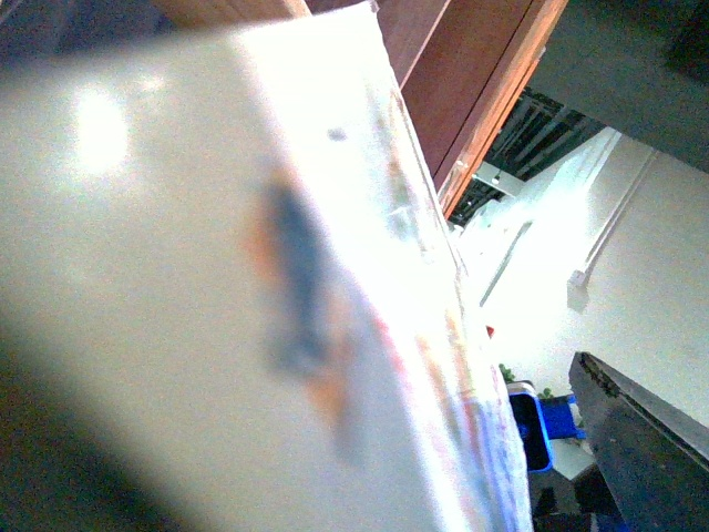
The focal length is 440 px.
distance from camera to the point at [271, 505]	7.1 cm.
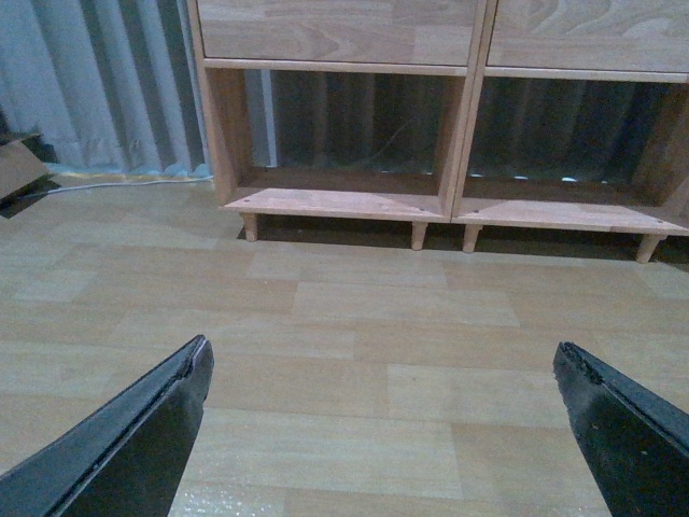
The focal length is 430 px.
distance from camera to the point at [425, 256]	113.3 cm.
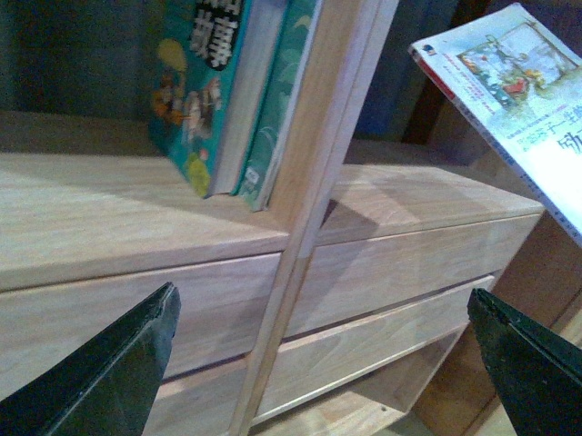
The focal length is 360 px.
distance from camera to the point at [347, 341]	52.5 cm.
